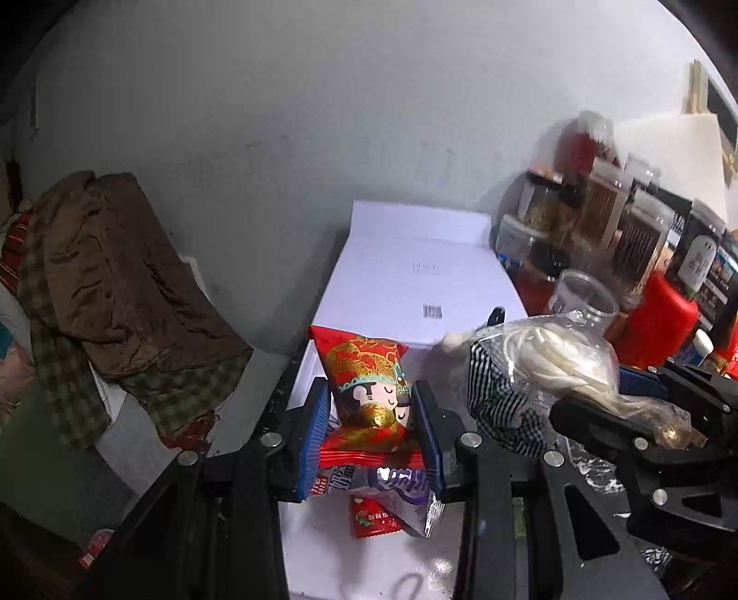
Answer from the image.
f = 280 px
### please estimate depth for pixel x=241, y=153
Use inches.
16.9

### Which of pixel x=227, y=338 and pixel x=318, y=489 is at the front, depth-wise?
pixel x=318, y=489

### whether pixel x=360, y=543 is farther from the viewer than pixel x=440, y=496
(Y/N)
Y.

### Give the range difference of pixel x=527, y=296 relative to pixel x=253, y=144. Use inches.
-3.4

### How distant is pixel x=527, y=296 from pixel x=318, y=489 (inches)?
12.9

